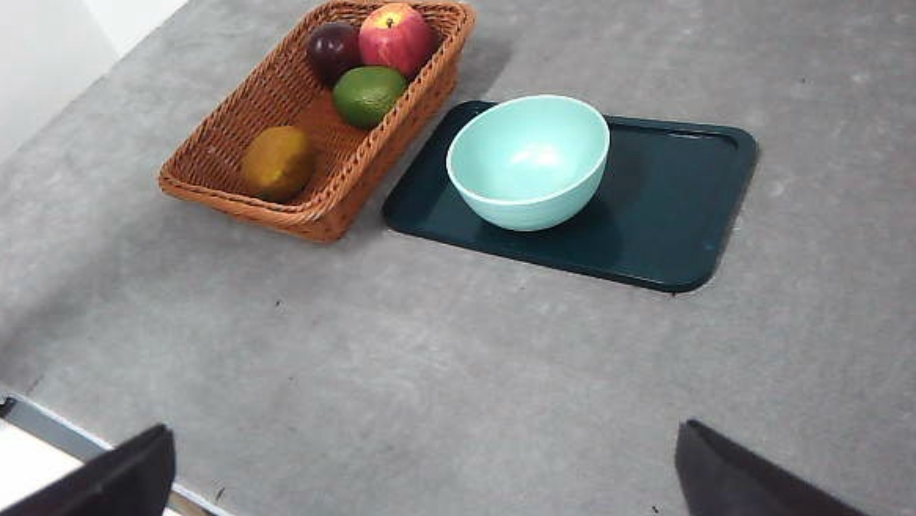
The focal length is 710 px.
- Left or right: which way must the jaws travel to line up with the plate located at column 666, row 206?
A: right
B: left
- A: right
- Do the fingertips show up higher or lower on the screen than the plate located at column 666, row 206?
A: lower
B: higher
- A: lower
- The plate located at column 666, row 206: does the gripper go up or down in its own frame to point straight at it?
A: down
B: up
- A: down
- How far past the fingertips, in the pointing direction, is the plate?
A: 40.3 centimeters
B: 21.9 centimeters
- A: 40.3 centimeters
